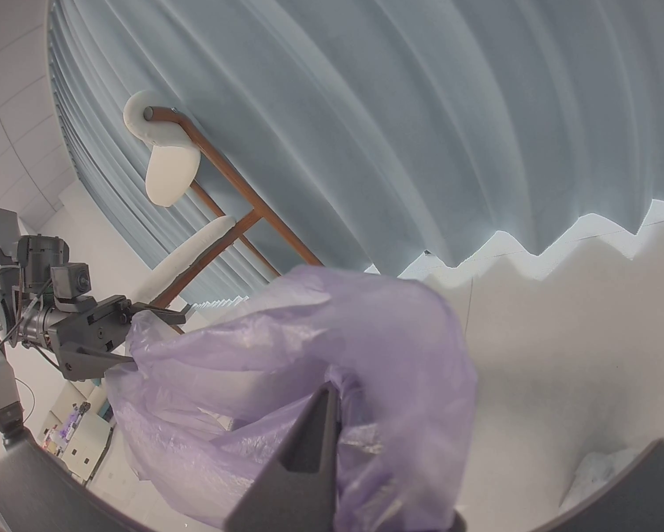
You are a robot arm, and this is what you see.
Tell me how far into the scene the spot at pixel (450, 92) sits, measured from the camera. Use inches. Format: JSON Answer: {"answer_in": 11.8}
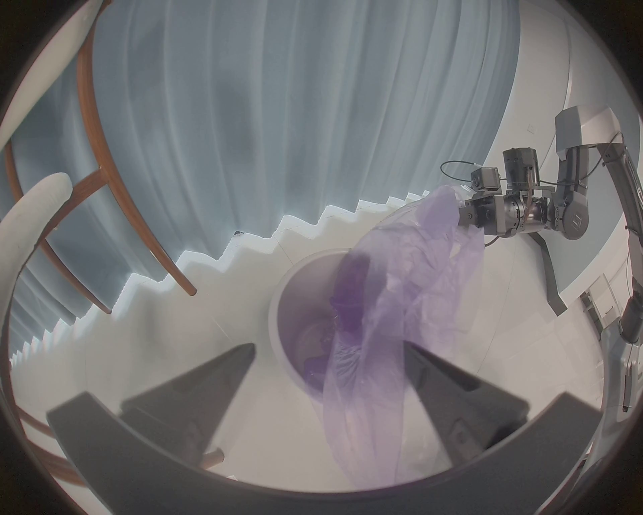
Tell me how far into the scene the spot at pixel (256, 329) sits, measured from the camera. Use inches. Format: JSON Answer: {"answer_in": 15.7}
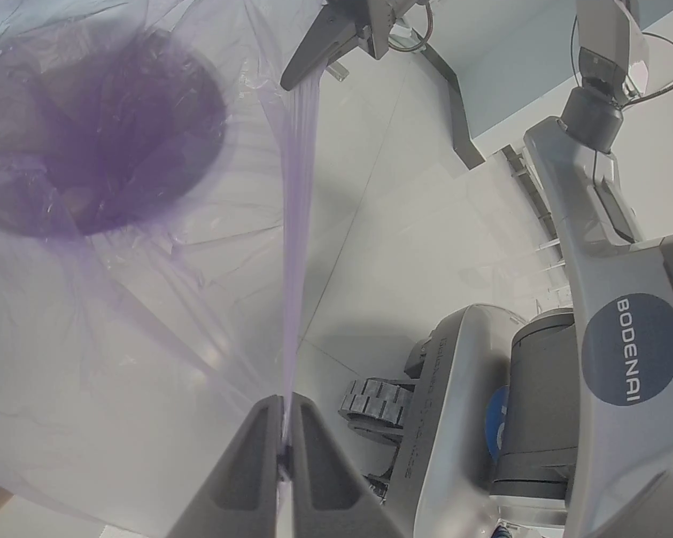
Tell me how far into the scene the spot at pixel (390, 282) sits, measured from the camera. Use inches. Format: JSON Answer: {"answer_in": 23.7}
